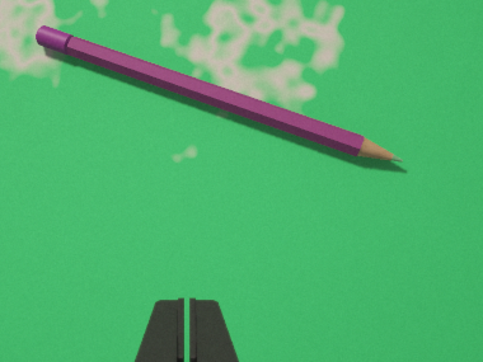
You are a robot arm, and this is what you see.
To line up on the pencil, the camera view shows the gripper should go up.
The along-axis distance from the fingertips to the pencil works out to 8.2 cm.
The gripper's remaining advance to be level with the surface at <15, 330> is 4.8 cm.
To center the surface at <15, 330> on the tool axis, the gripper moves 5.5 cm left and 4.9 cm down.
To line the gripper up with the surface at <131, 38>, it needs to move 1.9 cm left.
Counting only the direction the gripper points, the surface at <131, 38> is ahead of the jaw tips by 10.5 cm.
